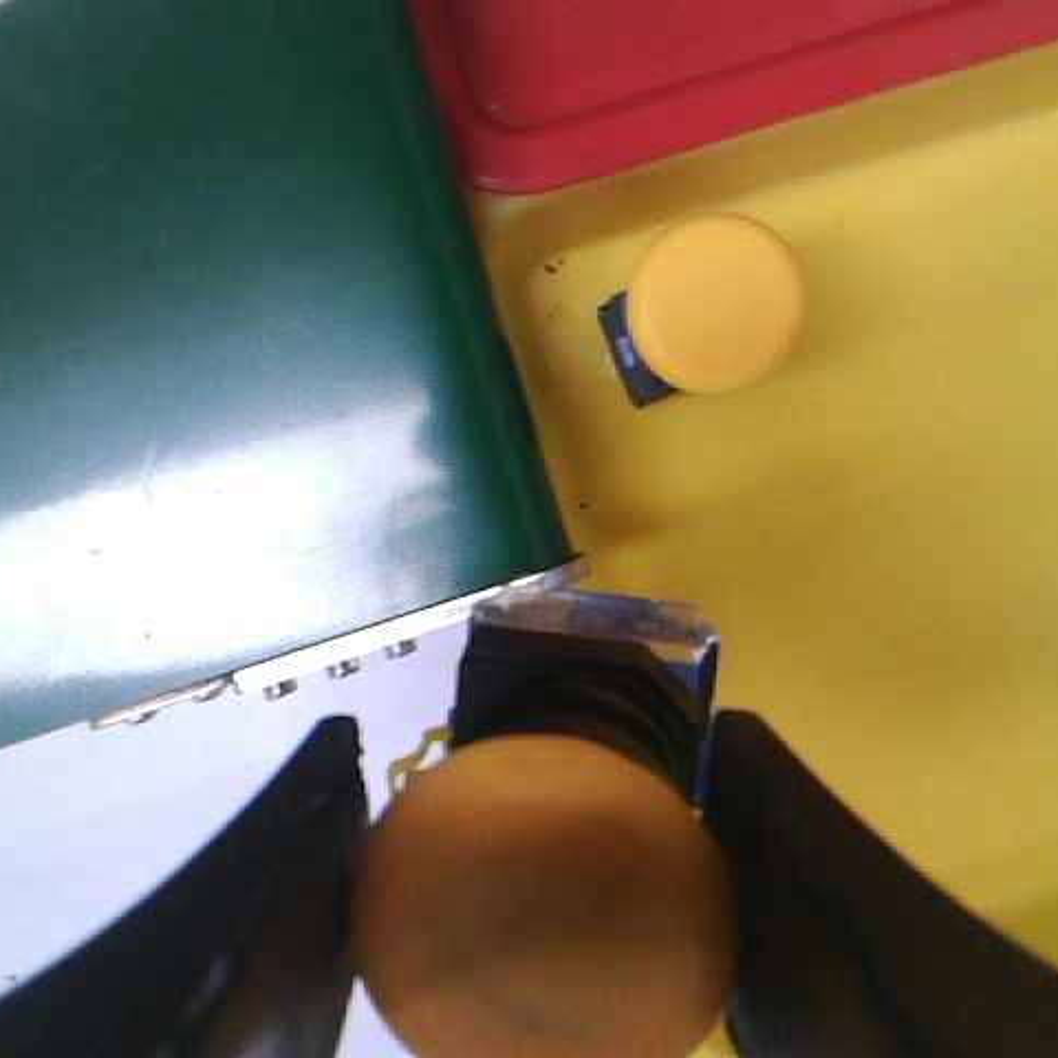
Side to side, the width of the yellow button seen at 717,287 is about 38 mm.
Relative to the camera, the adjoining red tray seen at 560,93 sits at a depth of 300 mm.
Taking depth into account, the yellow tray seen at 964,538 and the yellow button seen at 717,287 are 128 mm apart.
